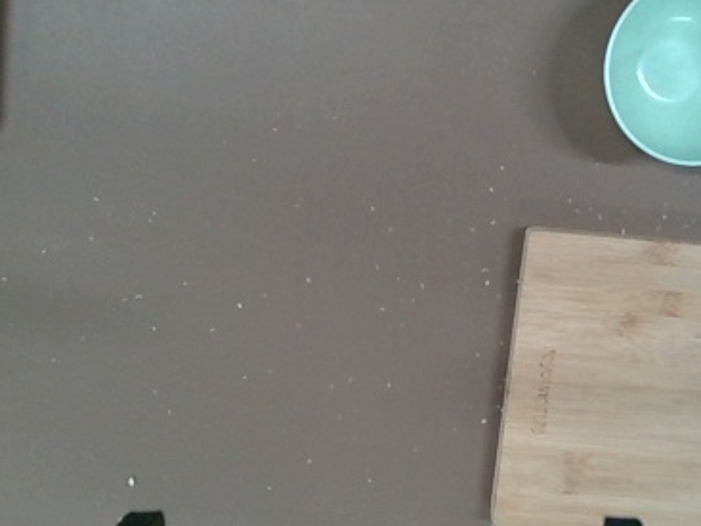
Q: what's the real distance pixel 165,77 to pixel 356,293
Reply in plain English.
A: They're about 20.0 cm apart.
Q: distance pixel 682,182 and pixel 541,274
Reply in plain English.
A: Around 11.9 cm.
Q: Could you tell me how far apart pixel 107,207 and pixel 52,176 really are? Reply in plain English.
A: Somewhere around 4.3 cm.
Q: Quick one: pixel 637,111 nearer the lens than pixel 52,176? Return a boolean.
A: True
